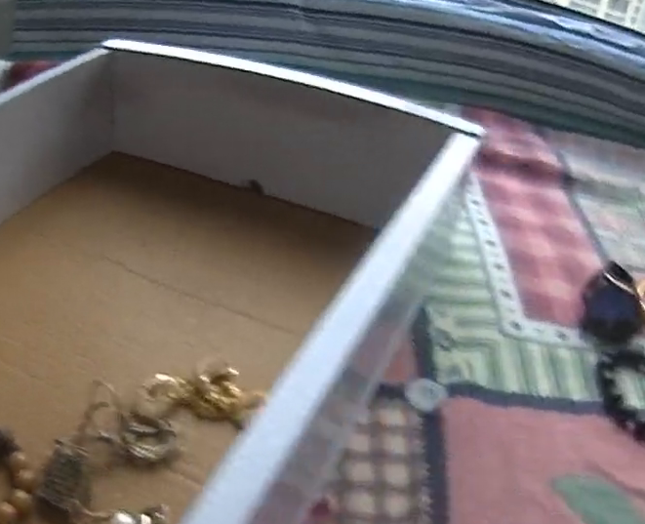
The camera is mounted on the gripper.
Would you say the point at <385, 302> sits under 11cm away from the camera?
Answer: no
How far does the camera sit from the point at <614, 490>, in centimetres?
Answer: 28cm
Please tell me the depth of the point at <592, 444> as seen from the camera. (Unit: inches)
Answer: 12in
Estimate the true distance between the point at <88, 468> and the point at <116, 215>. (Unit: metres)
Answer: 0.22m
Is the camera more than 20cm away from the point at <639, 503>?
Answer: yes
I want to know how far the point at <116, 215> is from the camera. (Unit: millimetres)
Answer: 432mm
